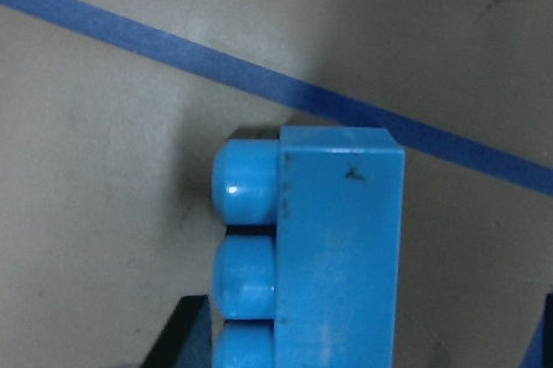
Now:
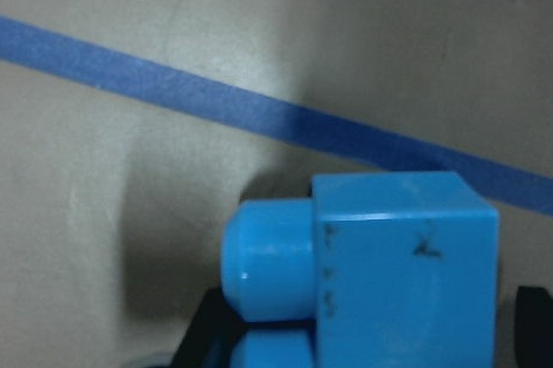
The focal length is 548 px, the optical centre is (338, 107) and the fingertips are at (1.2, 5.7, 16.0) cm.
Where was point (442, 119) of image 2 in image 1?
[387, 90]
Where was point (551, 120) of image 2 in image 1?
[465, 94]
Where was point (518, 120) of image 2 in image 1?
[441, 93]
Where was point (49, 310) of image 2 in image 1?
[88, 216]
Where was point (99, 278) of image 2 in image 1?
[128, 195]
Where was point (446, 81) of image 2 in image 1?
[390, 62]
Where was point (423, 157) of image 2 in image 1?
[369, 117]
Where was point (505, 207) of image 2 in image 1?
[429, 157]
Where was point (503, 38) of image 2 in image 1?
[433, 31]
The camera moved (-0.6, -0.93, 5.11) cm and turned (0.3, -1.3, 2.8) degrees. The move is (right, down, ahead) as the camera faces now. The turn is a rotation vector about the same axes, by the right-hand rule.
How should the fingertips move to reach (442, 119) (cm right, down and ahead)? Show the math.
In image 1: (387, 90)
Lens distortion: small
Corrected for the turn = (387, 90) rotated by (-0.3, 1.3, -2.8) degrees = (399, 90)
Parallax in x = 399 - 442 = -43 px
Pixels from centre = 399 - 338 = 61 px
Depth = (focal length * move right - pixels from centre * move ahead) / parallax = (548 * (-0.6) - 61 * 5.11) / (-43) = (-328.8 - 311.71) / (-43) = -640.51 / (-43) = 14.9 cm
Right of the camera = (x - centre x) * depth / focal length = (442 - 338) * 14.9 / 548 = 2.8 cm
Down from the camera = (y - centre y) * depth / focal length = (119 - 107) * 14.9 / 548 = 0.3 cm
Offset = (right, down, depth) - fingertips = (2.8, 0.3, 14.9) - (1.2, 5.7, 16.0) = (1.6, -5.4, -1.1) cm
Between the fingers? no
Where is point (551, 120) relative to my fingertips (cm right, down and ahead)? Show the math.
In image 1: (465, 94)
Lens distortion: small
Corrected for the turn = (465, 94) rotated by (-0.3, 1.3, -2.8) degrees = (477, 90)
Parallax in x = 477 - 551 = -74 px
Pixels from centre = 477 - 338 = 139 px
Depth = (focal length * move right - pixels from centre * move ahead) / parallax = (548 * (-0.6) - 139 * 5.11) / (-74) = (-328.8 - 710.29) / (-74) = -1039.09 / (-74) = 14.0 cm
Right of the camera = (x - centre x) * depth / focal length = (551 - 338) * 14.0 / 548 = 5.4 cm
Down from the camera = (y - centre y) * depth / focal length = (120 - 107) * 14.0 / 548 = 0.3 cm
Offset = (right, down, depth) - fingertips = (5.4, 0.3, 14.0) - (1.2, 5.7, 16.0) = (4.2, -5.4, -2.0) cm
Between the fingers? no
